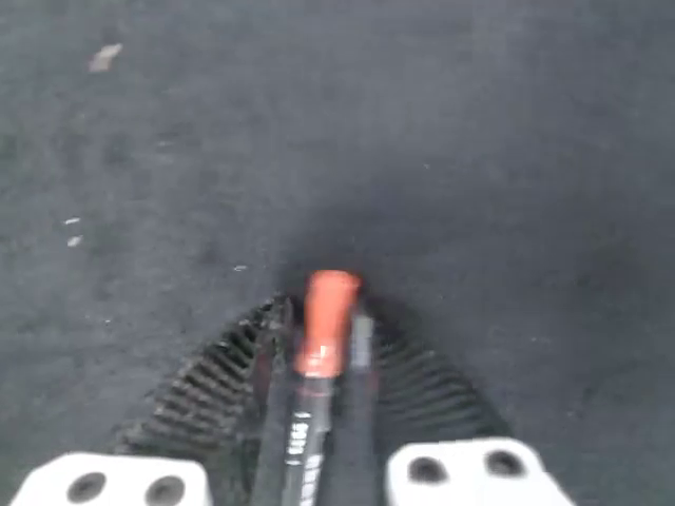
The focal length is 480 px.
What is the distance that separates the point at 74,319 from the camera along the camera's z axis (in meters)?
0.123

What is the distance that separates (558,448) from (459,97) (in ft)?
0.334

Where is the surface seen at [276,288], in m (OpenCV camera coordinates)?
(-0.014, 0.011, 0.120)

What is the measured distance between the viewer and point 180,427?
86mm

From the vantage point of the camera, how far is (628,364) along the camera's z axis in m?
0.126

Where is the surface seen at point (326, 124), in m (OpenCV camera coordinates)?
(-0.001, -0.027, 0.106)

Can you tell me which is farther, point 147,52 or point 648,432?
point 648,432

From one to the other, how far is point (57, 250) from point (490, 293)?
0.350 feet

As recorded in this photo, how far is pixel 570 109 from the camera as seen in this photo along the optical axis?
10.4 centimetres

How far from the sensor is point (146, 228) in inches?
4.50

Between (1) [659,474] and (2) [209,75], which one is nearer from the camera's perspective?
(2) [209,75]

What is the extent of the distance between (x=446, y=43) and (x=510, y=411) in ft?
0.316

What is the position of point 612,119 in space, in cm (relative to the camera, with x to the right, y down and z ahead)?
(6.1, -2.8, 10.5)

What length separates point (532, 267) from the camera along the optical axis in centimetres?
11.7

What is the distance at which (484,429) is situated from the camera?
8.6cm

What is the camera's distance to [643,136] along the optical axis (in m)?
0.106

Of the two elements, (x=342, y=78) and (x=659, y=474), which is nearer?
(x=342, y=78)

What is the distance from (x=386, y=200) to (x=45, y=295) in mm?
88

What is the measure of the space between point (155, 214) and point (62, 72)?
0.035 meters

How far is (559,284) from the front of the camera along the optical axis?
0.388ft

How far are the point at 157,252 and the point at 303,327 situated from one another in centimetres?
4.0
